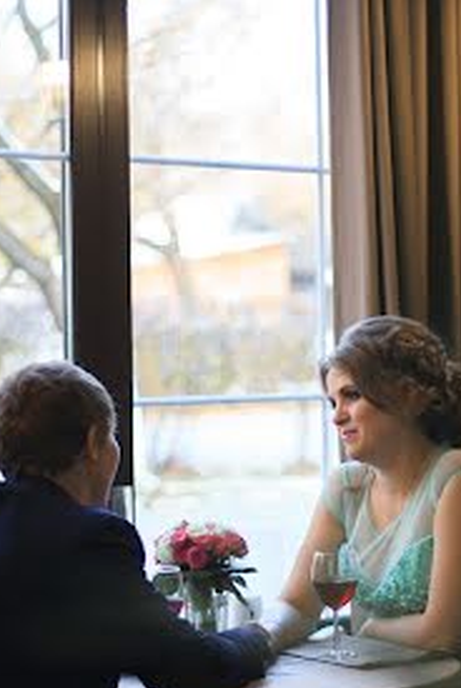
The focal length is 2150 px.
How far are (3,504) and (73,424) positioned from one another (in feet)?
0.67

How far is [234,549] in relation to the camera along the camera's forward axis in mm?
4123

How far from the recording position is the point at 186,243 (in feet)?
16.3

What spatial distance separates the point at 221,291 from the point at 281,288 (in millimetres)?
204

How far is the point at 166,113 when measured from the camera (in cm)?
495

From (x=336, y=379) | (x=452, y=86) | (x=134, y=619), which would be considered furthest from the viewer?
(x=452, y=86)

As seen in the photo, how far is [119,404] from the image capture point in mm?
4790

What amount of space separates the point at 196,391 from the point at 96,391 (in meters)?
1.15

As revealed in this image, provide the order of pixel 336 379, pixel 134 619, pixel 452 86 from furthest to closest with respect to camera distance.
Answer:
pixel 452 86
pixel 336 379
pixel 134 619

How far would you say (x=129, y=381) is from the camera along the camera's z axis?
15.7 ft

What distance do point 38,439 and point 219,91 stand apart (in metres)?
1.53

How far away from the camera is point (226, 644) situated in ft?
12.5

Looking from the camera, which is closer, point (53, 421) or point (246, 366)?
point (53, 421)

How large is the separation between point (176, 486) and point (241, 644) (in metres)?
1.06

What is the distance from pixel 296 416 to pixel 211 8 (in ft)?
3.23

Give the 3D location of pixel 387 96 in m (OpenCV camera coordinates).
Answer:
(0.38, -0.60, 5.18)

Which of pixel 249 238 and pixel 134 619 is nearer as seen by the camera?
pixel 134 619

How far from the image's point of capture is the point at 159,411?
16.0 ft

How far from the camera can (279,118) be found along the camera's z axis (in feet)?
16.9

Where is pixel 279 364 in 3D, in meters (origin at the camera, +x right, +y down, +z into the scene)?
(0.12, 0.05, 5.13)

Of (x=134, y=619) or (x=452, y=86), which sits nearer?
(x=134, y=619)

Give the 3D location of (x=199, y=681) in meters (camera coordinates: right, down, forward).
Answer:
(-0.05, 0.58, 3.70)

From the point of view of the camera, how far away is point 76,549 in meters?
3.57
